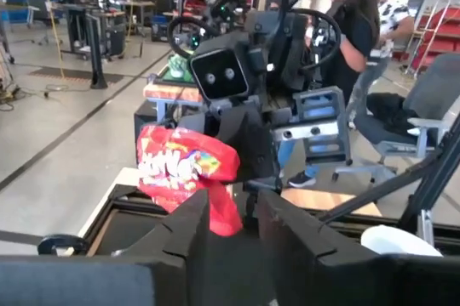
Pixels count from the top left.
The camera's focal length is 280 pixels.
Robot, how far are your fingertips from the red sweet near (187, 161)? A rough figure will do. 0.05 metres.
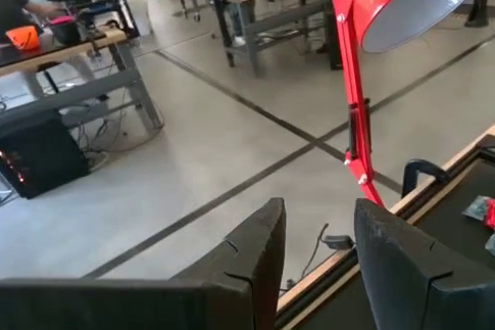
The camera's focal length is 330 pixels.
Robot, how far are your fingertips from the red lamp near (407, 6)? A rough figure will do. 0.27 metres.
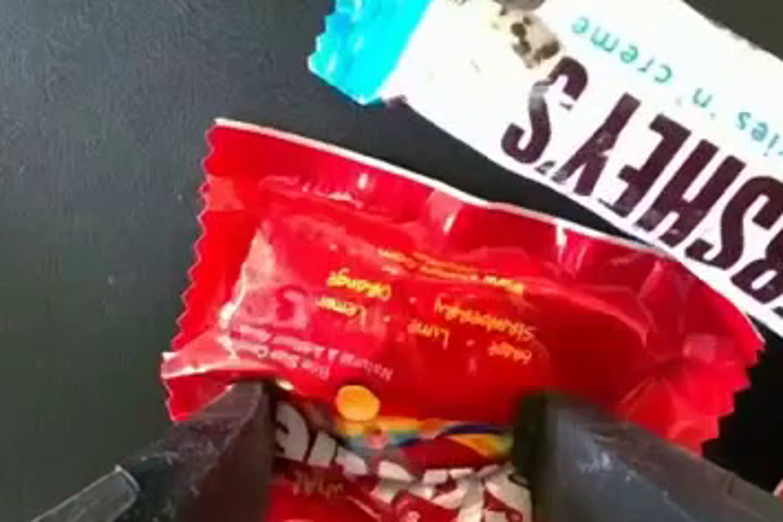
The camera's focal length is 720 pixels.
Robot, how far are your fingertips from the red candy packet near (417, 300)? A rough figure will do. 0.03 metres.
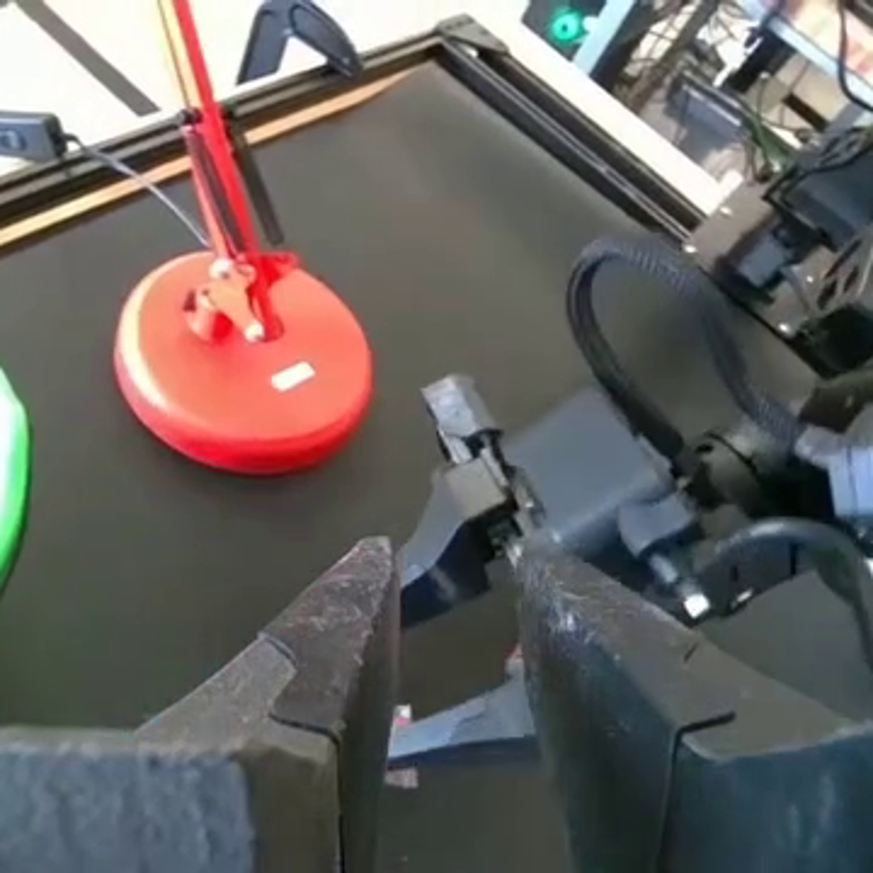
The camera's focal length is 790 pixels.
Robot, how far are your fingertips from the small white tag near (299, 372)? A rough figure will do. 0.35 metres.
